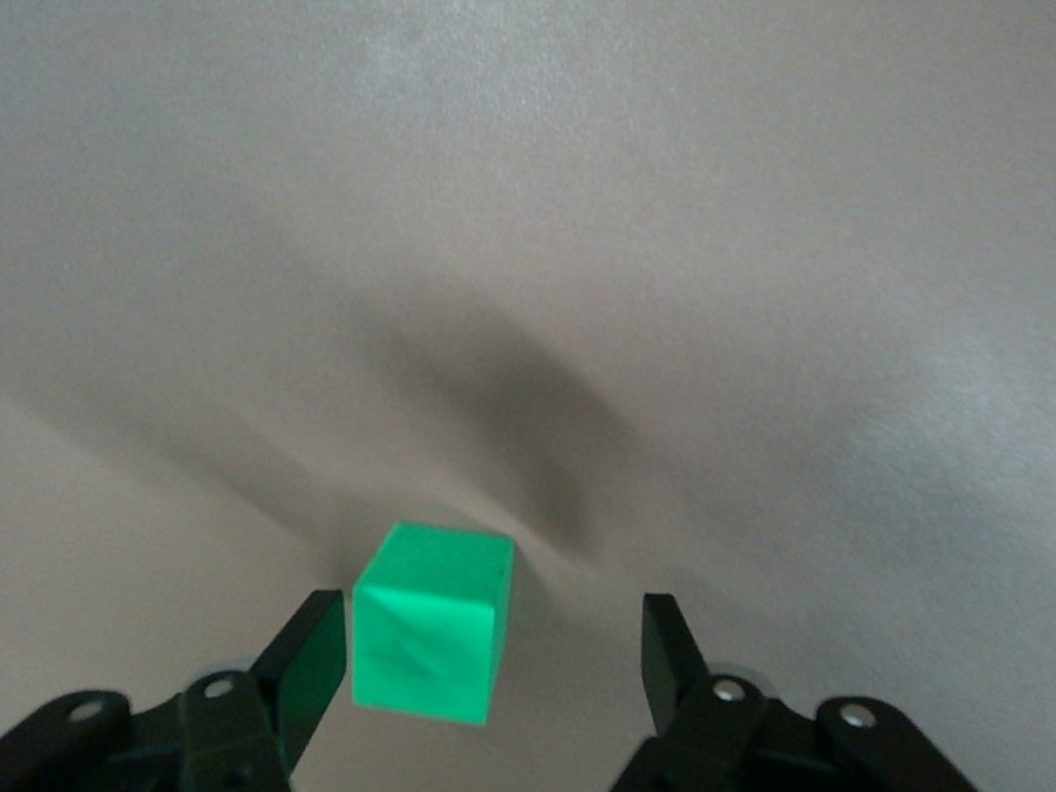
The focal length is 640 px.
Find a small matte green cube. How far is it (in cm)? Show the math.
Location: (434, 622)
Edges: (415, 713), (441, 528)
Apparent size = √((441 - 415)² + (713 - 528)²) = 187 px
Physical size ≈ 4.4 cm
Distance = focal length × physical size / apparent size = 640 × 4.4 / 187 = 15.1 cm
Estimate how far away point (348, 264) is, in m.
0.15
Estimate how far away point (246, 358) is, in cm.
16.2
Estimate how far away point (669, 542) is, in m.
0.16
